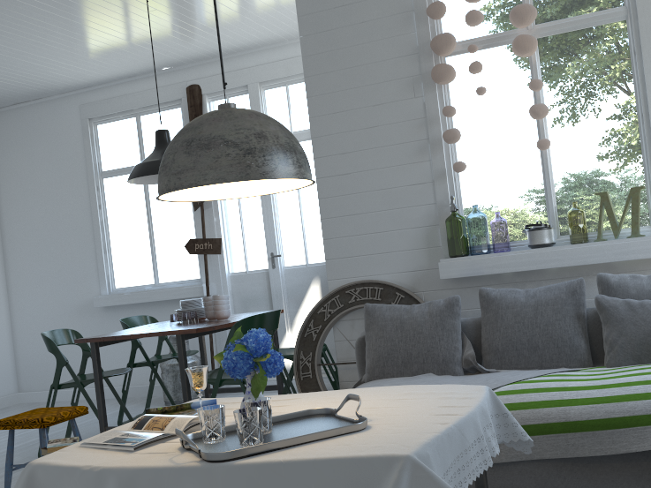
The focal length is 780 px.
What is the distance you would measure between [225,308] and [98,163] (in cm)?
378

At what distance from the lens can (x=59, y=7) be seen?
660cm

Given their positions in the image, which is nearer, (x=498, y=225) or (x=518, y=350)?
(x=518, y=350)

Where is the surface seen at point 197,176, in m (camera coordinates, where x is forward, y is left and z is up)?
(2.69, 0.44, 0.23)

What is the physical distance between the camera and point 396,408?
290cm

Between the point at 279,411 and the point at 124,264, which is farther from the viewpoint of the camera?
the point at 124,264

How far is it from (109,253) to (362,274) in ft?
15.2

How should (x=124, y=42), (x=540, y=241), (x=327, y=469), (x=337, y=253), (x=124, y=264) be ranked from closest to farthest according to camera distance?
(x=327, y=469), (x=540, y=241), (x=337, y=253), (x=124, y=42), (x=124, y=264)

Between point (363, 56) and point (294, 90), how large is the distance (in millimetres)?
2908

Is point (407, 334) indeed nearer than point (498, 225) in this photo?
Yes

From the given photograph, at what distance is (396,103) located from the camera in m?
5.45

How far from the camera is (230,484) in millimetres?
2340

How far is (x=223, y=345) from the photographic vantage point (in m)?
8.64

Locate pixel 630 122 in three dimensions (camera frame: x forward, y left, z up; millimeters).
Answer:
(4956, -1923, 768)

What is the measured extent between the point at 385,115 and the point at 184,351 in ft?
7.30

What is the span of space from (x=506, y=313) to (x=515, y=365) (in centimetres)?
31

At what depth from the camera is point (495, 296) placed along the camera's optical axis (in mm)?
4761

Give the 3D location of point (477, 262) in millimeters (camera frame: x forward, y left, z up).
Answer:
(5092, -988, -121)

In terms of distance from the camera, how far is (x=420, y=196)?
540cm

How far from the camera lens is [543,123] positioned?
5.14 meters

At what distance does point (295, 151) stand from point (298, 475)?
3.78ft

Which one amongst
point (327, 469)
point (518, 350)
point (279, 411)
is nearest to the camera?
point (327, 469)

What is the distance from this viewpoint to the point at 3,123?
32.0 ft
